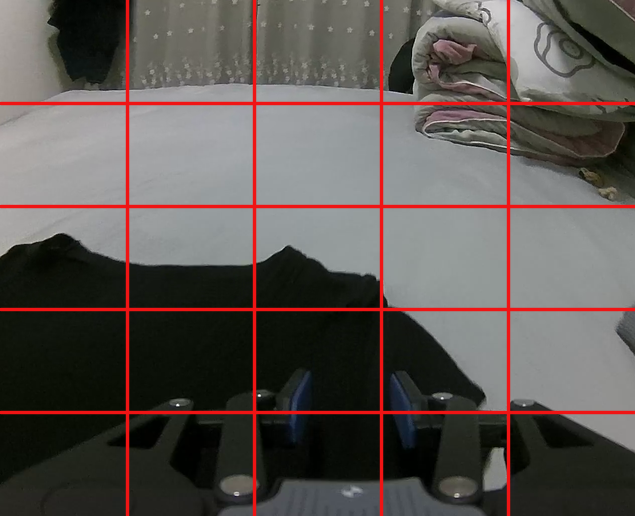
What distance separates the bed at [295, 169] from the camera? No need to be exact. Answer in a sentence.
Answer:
The bed at [295, 169] has a depth from the camera of 0.48 m.
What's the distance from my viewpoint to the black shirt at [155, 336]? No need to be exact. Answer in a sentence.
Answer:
From where the picture was taken, the black shirt at [155, 336] is about 0.22 m away.
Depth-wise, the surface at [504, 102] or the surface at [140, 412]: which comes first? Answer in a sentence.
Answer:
Between the surface at [140, 412] and the surface at [504, 102], the nearer to the camera turns out to be the surface at [140, 412].
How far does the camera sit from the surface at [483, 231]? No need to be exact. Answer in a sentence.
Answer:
As far as I can tell, the surface at [483, 231] is 0.37 m from the camera.
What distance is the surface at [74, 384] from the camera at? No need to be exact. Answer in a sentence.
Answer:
The distance between the lens and the surface at [74, 384] is 0.18 m.
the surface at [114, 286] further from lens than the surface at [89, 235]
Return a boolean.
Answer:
false
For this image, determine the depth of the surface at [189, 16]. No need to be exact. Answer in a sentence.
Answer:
From where the picture was taken, the surface at [189, 16] is about 1.85 m away.
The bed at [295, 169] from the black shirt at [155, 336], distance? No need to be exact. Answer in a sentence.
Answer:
Taking depth into account, the bed at [295, 169] and the black shirt at [155, 336] are 0.32 m apart.
